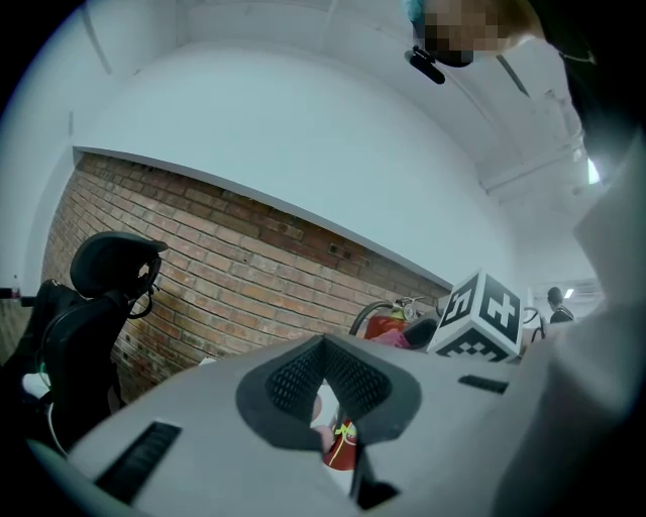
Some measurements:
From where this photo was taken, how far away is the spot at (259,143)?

50.4 centimetres or so.

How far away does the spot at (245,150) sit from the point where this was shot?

It's 48.7 centimetres away.

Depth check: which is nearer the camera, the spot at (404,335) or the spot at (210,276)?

The spot at (404,335) is in front.

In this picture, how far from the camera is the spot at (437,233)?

73.2 centimetres.

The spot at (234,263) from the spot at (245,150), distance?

About 45.2 centimetres, straight-line.

